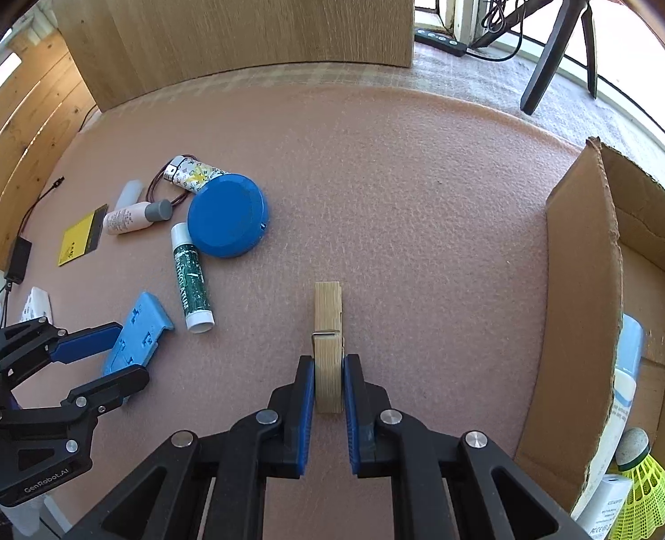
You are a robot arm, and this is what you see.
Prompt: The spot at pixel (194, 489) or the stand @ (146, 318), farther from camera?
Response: stand @ (146, 318)

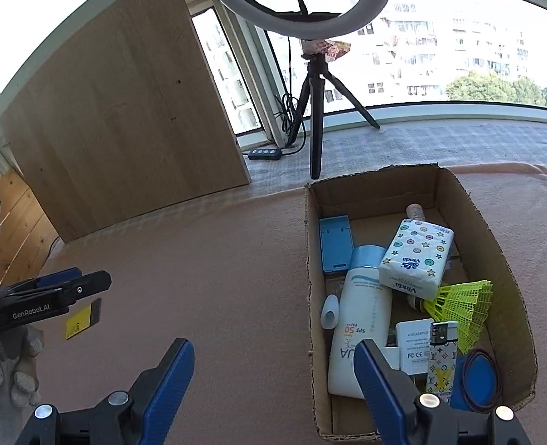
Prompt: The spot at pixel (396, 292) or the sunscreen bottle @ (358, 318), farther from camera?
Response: spot at pixel (396, 292)

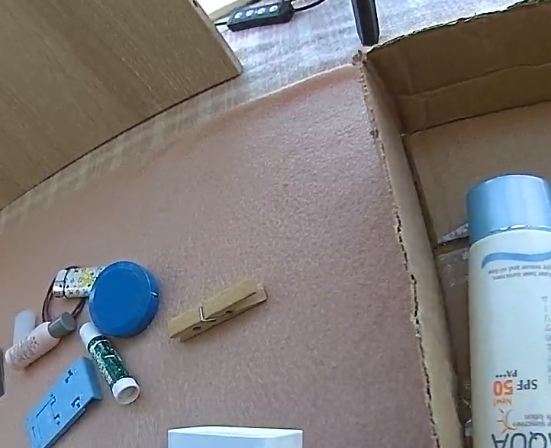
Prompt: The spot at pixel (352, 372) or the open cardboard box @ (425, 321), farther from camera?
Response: spot at pixel (352, 372)

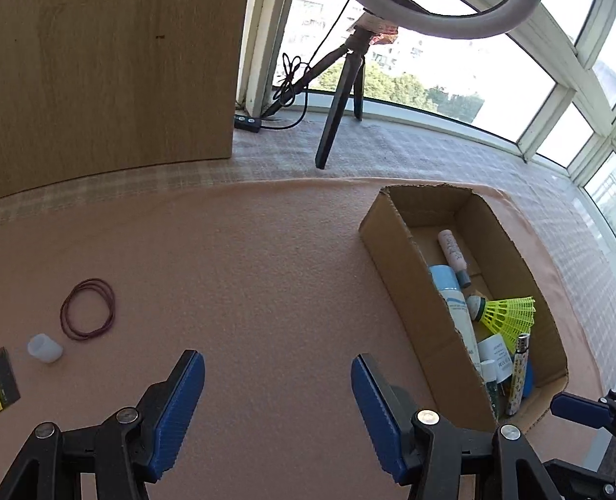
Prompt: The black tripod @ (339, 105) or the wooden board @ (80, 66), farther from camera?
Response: black tripod

